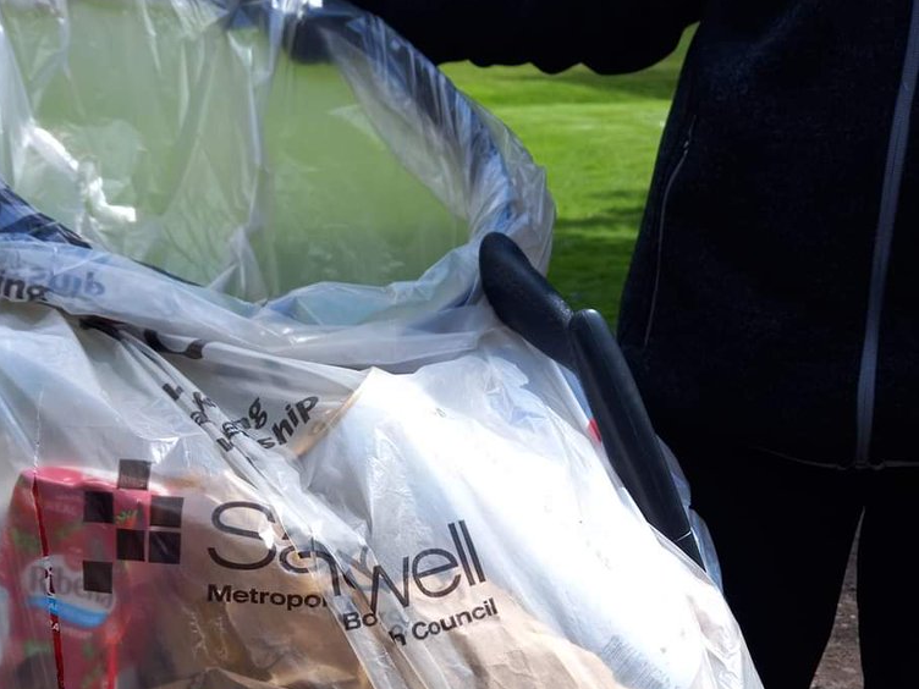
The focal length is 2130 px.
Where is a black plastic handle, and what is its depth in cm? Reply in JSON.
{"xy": [595, 379], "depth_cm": 116.3}
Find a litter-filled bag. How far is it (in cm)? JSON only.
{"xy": [287, 538], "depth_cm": 106.9}
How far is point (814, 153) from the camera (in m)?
1.237
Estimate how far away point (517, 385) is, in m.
1.197
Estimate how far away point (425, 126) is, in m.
1.432
